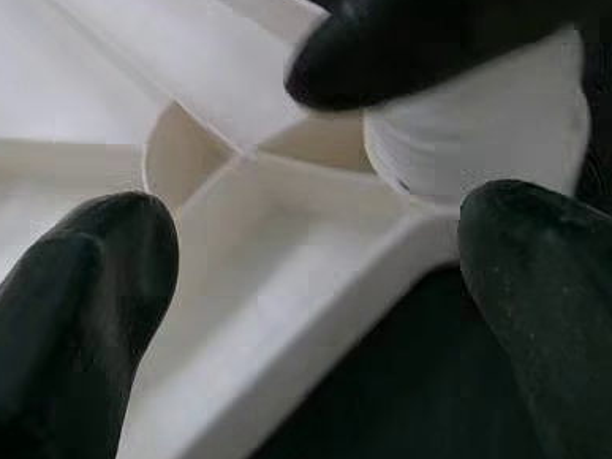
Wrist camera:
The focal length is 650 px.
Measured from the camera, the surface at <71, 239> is 73mm away.
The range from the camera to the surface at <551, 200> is 86mm.
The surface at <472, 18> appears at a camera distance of 84mm.
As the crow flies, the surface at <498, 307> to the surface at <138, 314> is 50mm.
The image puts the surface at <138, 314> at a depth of 88mm.
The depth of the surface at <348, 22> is 92mm.
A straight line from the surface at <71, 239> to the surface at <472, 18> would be 58mm long.
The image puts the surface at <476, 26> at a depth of 85mm.
